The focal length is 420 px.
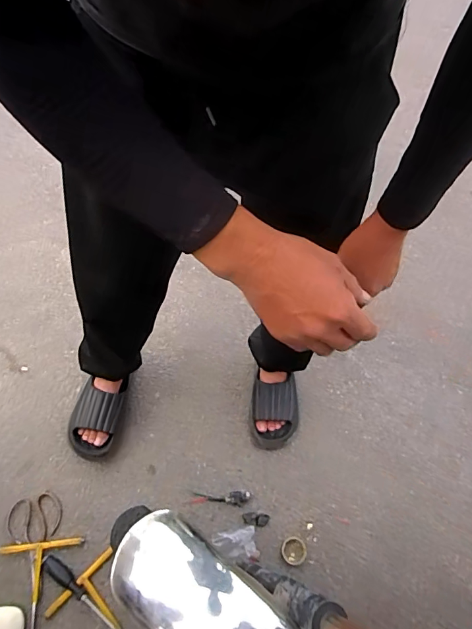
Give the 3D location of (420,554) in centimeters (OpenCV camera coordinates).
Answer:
(41.2, 53.8, 93.7)

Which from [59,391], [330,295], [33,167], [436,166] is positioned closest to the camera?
[330,295]

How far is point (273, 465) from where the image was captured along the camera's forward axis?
101.9 cm

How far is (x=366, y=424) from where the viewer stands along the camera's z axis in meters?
1.09

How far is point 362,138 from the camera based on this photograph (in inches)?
20.78

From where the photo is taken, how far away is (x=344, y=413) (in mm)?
1104

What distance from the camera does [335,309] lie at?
35.8 centimetres

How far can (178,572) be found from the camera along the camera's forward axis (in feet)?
1.97

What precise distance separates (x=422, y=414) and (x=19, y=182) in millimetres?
1520

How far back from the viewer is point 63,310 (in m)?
1.23

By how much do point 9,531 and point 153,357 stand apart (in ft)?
1.65

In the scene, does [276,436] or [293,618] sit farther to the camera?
[276,436]

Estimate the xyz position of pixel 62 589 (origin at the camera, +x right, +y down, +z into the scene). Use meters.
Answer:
(-0.353, 0.559, 0.851)

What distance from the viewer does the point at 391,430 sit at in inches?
42.57

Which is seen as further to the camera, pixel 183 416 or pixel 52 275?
pixel 52 275

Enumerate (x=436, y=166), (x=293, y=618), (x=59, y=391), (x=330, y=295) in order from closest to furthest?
(x=330, y=295)
(x=436, y=166)
(x=293, y=618)
(x=59, y=391)

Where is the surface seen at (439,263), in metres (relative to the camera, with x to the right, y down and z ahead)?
(0.662, -0.166, 1.363)

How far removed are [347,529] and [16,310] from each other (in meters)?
1.06

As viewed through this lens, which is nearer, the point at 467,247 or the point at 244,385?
the point at 244,385

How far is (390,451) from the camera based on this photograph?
1.05m

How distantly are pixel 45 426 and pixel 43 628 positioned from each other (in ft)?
1.34

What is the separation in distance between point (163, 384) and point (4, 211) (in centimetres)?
87.5

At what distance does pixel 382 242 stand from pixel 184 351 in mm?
774
